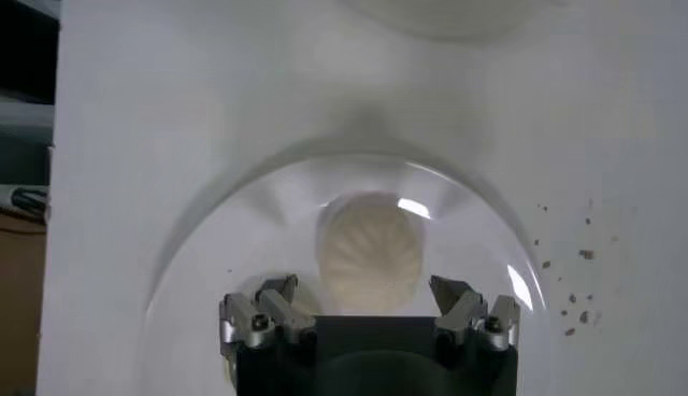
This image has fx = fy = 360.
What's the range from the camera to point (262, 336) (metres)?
Roughly 0.138 m
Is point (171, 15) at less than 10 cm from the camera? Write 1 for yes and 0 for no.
0
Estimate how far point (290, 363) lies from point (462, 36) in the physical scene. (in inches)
Roughly 11.2 in
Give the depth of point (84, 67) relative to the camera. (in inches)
Roughly 10.3 in
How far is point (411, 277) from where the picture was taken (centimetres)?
Roughly 28.8 cm
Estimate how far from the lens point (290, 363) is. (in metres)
Roughly 0.134 m
